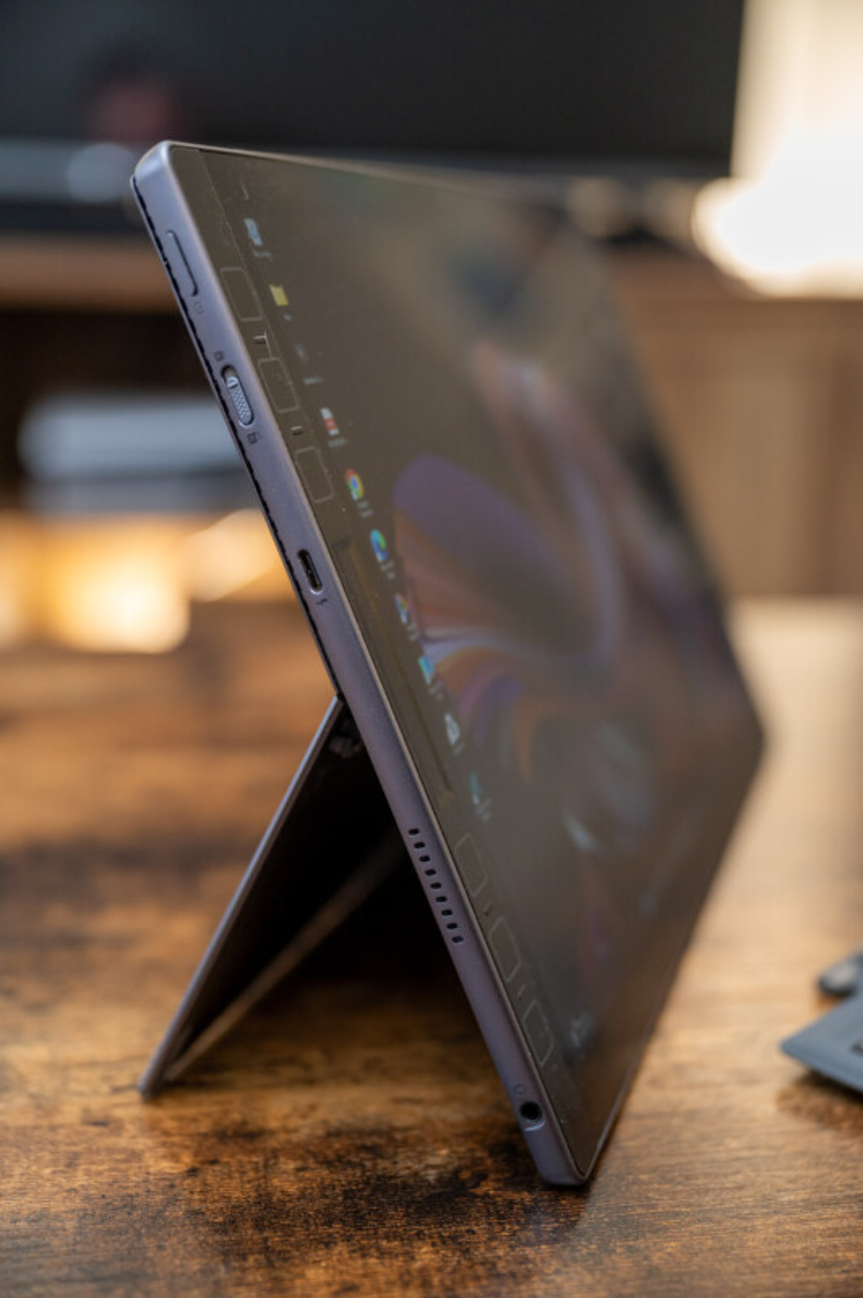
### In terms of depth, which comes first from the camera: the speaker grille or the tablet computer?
the speaker grille

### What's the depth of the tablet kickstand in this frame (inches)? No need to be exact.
around 15 in

